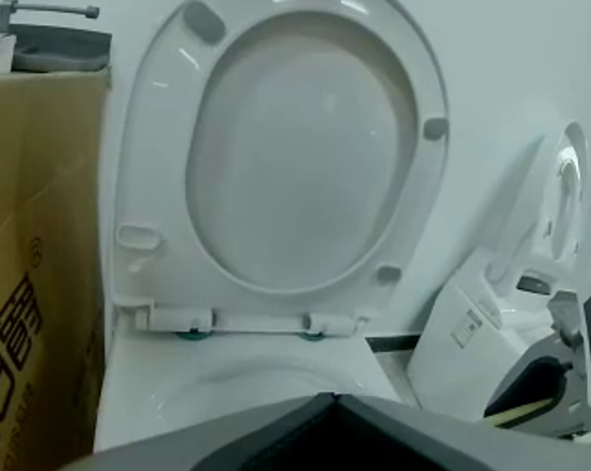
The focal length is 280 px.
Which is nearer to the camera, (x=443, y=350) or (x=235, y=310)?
(x=235, y=310)

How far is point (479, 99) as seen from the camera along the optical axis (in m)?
0.549

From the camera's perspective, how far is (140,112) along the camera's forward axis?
8.52 inches

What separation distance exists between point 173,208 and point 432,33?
573mm

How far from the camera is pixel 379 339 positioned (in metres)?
0.898

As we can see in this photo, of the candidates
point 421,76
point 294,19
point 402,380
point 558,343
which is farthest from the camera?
point 402,380

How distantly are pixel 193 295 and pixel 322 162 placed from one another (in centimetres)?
20.4

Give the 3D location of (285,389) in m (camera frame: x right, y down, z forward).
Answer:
(-0.019, 0.227, 0.374)

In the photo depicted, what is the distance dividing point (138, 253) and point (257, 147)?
156mm

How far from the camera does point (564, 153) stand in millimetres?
569

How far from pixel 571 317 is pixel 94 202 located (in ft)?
2.092

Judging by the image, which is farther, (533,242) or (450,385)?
(450,385)

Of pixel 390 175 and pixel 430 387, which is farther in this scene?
pixel 430 387

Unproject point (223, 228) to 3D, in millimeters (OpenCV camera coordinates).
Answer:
(-76, -8, 292)

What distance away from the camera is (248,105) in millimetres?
254

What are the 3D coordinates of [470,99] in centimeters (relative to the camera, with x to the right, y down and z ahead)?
(39.7, -32.9, 54.5)

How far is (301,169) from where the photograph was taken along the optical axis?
293 mm

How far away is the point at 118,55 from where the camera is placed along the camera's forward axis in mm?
370

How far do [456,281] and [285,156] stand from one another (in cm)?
71.9

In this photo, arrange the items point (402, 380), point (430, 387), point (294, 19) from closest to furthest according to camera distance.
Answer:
point (294, 19) < point (430, 387) < point (402, 380)

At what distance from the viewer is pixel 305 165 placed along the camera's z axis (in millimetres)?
293

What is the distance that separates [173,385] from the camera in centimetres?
27.2

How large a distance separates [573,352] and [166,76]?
0.398 meters
